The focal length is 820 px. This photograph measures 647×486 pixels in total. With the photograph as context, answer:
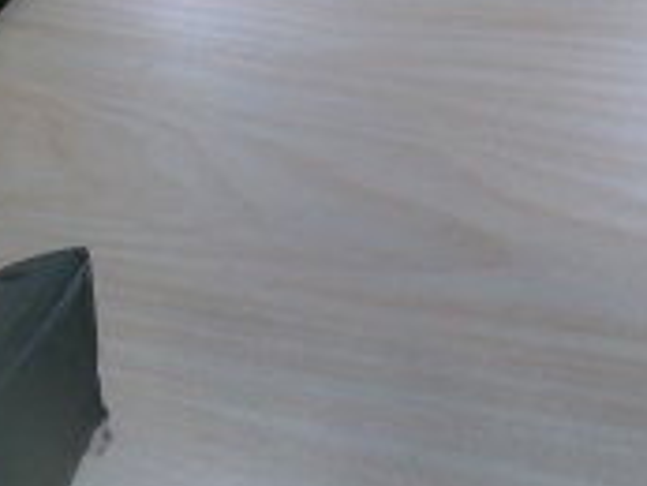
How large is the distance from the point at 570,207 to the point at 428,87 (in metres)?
0.050

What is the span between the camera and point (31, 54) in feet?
0.744

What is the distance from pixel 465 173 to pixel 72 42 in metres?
0.119

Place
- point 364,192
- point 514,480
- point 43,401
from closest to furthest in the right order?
point 43,401
point 514,480
point 364,192

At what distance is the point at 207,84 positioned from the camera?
213 mm

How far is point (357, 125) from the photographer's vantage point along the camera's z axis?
0.653 feet

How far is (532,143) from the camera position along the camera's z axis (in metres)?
0.191

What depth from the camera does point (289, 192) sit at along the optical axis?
0.610 feet

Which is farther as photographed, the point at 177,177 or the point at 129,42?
the point at 129,42

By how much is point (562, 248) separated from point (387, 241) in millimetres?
37

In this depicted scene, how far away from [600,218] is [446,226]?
0.108ft

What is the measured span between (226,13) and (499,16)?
0.077 meters

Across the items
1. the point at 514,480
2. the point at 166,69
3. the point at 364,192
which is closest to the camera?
the point at 514,480

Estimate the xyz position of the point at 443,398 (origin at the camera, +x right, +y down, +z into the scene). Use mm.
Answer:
(22, 29, 150)

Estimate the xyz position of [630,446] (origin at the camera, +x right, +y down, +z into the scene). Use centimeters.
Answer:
(5.4, 3.6, 14.2)

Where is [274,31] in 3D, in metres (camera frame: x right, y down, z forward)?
(-0.013, -0.059, 0.226)

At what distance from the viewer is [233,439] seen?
0.484 feet

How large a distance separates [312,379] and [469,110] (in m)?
0.083

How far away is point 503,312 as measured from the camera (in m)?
0.161

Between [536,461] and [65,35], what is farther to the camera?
[65,35]

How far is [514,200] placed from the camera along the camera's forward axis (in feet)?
0.592

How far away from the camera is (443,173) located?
0.613 ft

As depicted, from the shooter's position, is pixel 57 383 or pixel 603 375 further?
pixel 603 375
